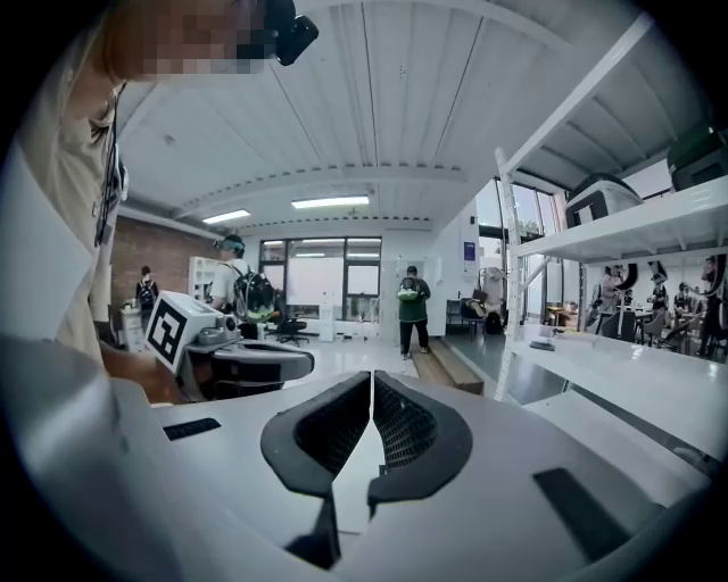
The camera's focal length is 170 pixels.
Point (460, 325) — depth?
=> ~3.71m.
Less than 2.2m from the camera: is that where point (365, 317) is? (Y/N)
=> N.
Figure out whether point (422, 260) or point (307, 267) is nearer the camera.
=> Point (422, 260).
how much further back is point (366, 346) compared to point (512, 260)
=> ~2.93m.
Would point (473, 207) be more than 7.7m from the camera in this shot? (Y/N)
=> N.
In the actual world, point (366, 346) is how far from point (512, 260)?
=> ~3.31m.
